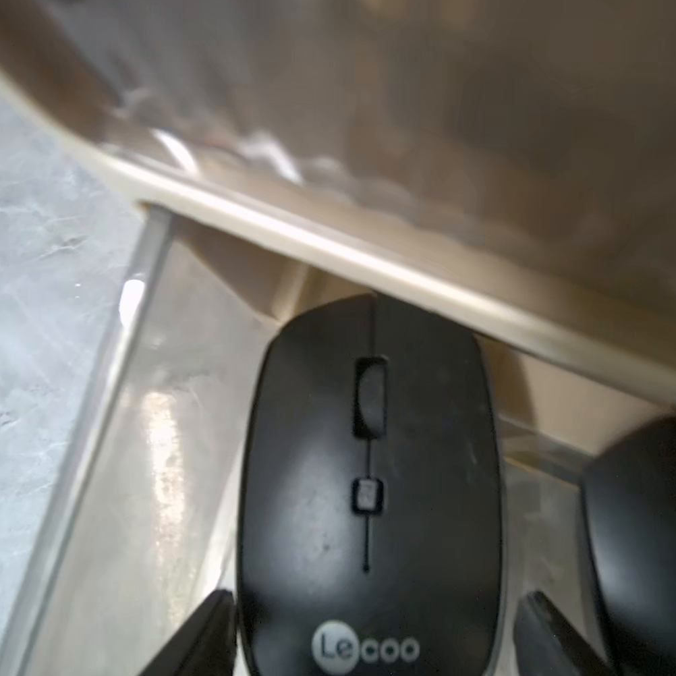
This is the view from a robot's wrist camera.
Are my finger tips less than 0.32 inches off from the logo mouse near column 371, row 529?
Options: Yes | No
No
